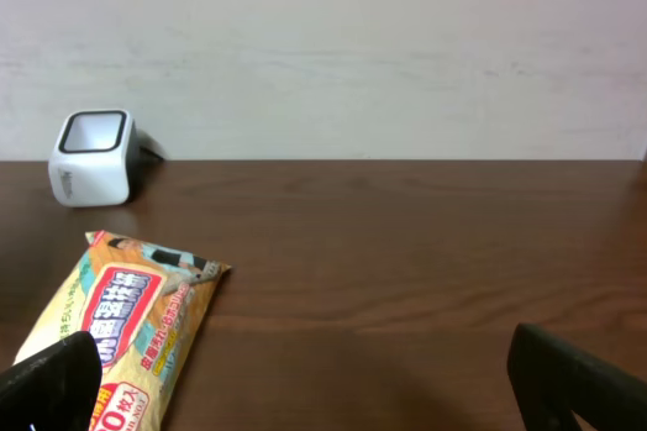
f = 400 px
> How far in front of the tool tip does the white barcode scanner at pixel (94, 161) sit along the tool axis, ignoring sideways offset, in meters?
Approx. 0.373 meters.
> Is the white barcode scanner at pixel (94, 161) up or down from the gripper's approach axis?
Down.
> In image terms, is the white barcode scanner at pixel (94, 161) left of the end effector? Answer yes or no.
yes
